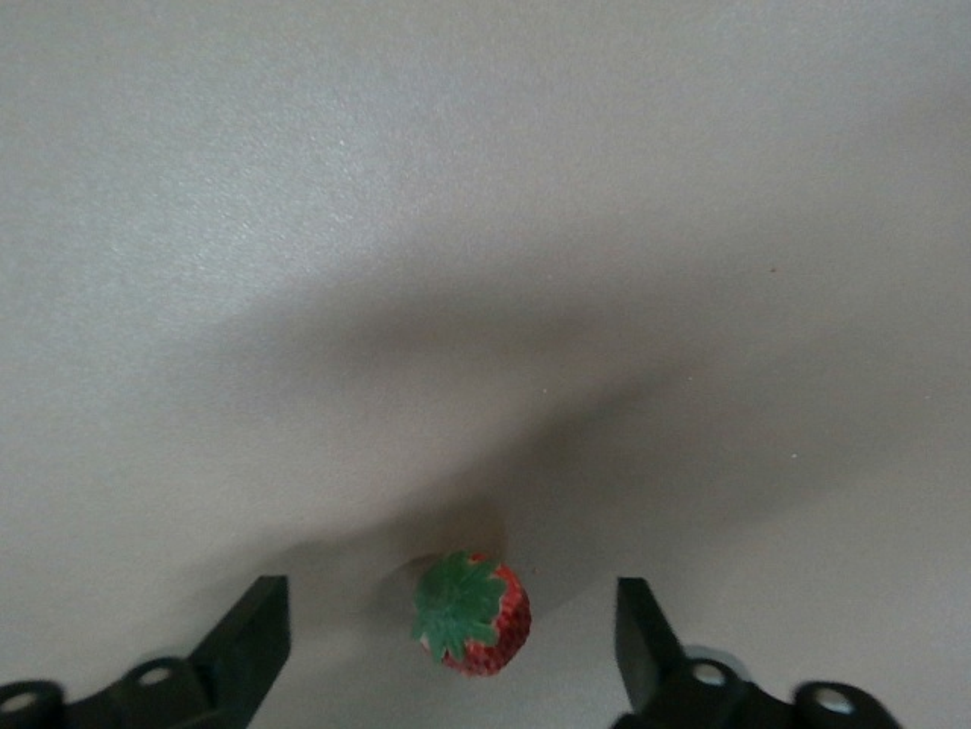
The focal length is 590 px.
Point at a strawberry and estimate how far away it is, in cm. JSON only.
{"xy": [474, 618], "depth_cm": 15.4}
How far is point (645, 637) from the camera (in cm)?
12.1
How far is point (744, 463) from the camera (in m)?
0.183
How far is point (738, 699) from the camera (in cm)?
10.0
